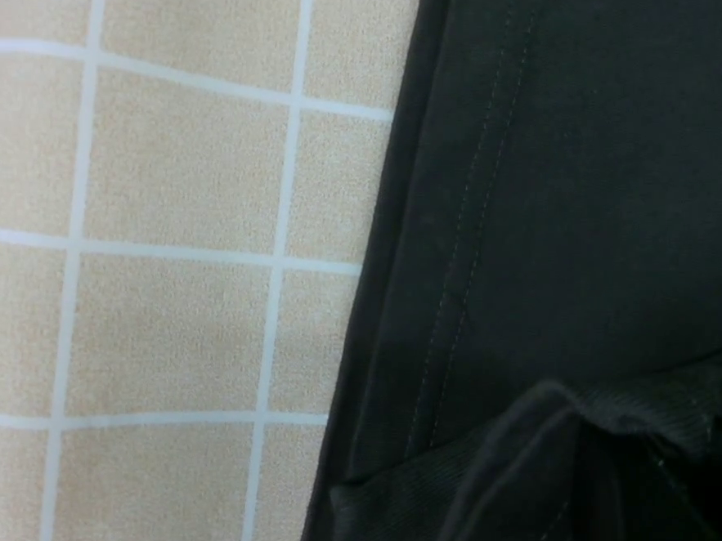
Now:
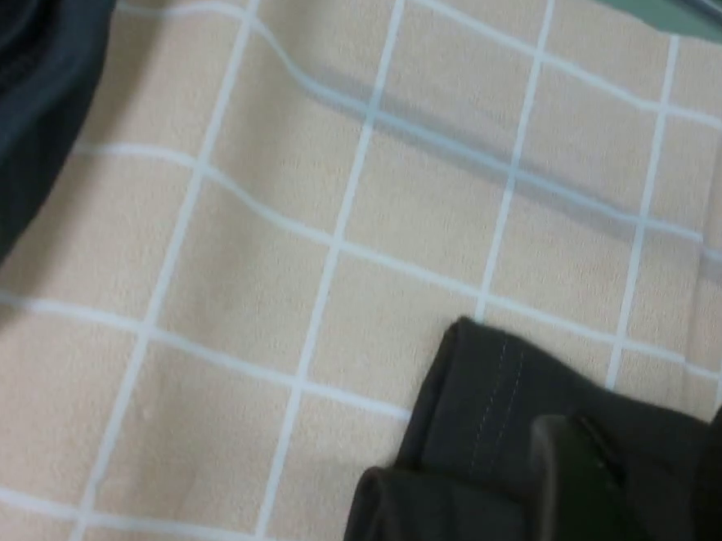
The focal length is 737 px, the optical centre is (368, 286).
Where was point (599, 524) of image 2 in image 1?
on the gripper
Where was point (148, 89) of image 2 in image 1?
out of view
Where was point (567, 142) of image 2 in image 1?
out of view
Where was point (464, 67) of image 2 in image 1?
out of view
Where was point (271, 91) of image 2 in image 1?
out of view
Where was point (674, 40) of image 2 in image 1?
out of view
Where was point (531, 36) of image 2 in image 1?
out of view
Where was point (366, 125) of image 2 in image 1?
out of view
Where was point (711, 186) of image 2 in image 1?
out of view
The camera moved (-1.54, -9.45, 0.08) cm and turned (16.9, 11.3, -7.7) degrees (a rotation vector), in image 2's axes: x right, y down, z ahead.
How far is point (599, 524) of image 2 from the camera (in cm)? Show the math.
In image 1: it moves with the camera, so can't triangulate
Depth by eye: about 8.8 cm
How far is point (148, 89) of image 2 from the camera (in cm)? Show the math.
In image 1: out of view, so can't triangulate
Depth by eye: about 19.3 cm
